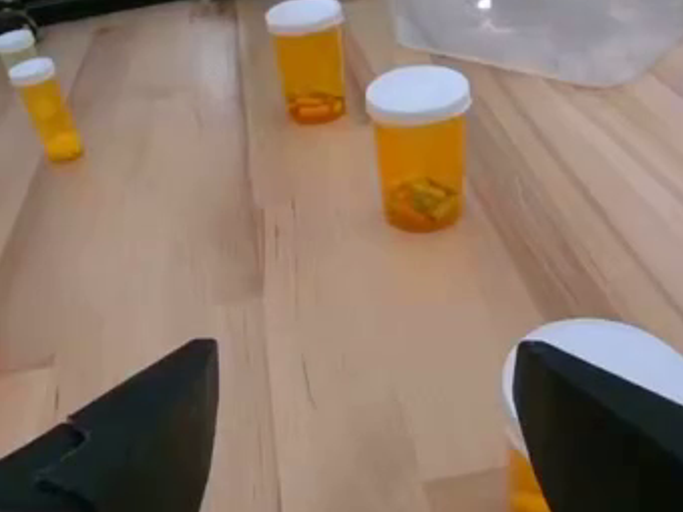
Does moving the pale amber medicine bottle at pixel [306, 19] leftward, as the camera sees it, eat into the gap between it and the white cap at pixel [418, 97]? No
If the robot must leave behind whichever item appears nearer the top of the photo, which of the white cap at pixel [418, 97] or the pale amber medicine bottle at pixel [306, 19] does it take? The white cap
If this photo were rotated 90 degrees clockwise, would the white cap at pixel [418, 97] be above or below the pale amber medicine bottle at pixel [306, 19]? Below
